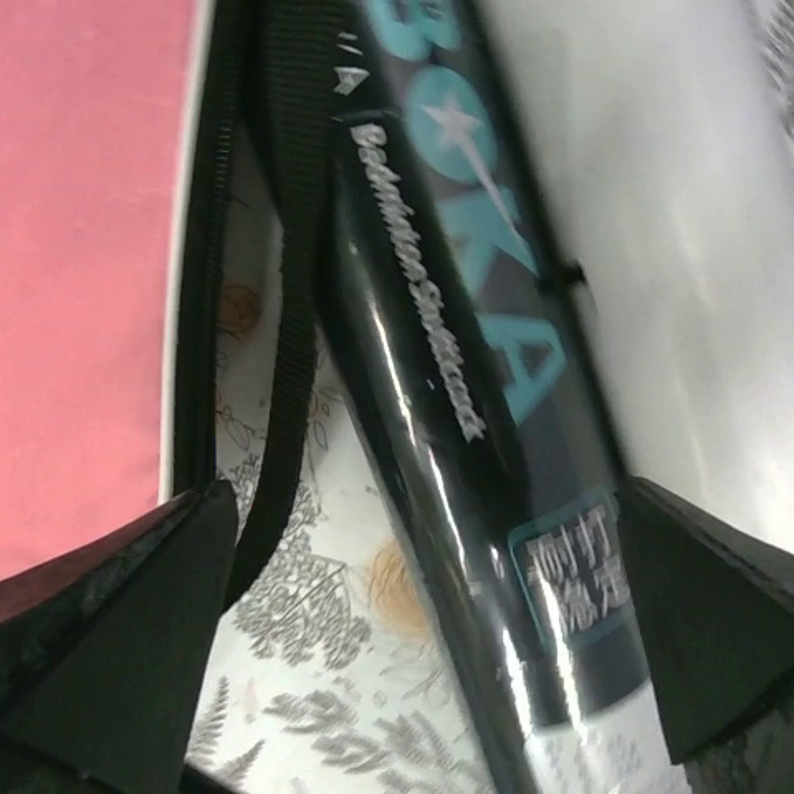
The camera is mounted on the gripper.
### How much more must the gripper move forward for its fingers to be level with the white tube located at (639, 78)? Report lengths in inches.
3.4in

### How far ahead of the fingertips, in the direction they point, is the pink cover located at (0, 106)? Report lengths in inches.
3.2in

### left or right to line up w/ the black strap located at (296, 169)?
left

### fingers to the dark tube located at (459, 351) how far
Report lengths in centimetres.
4.3cm

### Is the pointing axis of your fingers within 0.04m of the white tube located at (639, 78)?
no

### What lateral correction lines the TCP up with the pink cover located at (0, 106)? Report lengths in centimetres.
10.1cm left

